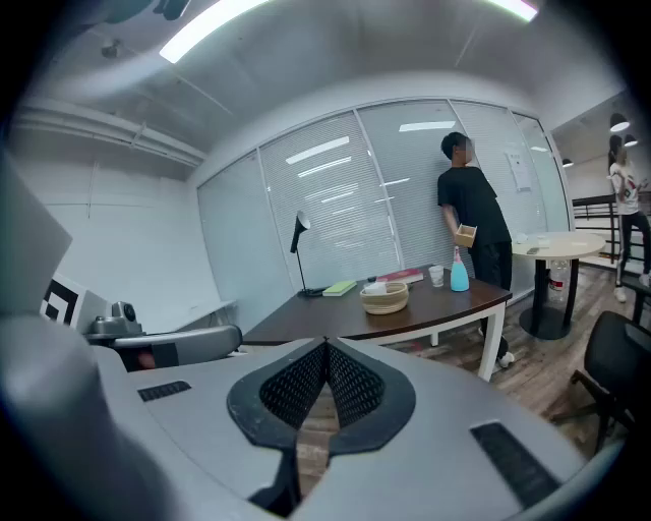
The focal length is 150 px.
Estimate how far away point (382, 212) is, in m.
1.26
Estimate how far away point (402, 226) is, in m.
1.24
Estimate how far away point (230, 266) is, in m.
1.61
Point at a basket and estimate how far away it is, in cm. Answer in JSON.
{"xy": [385, 298], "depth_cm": 56.2}
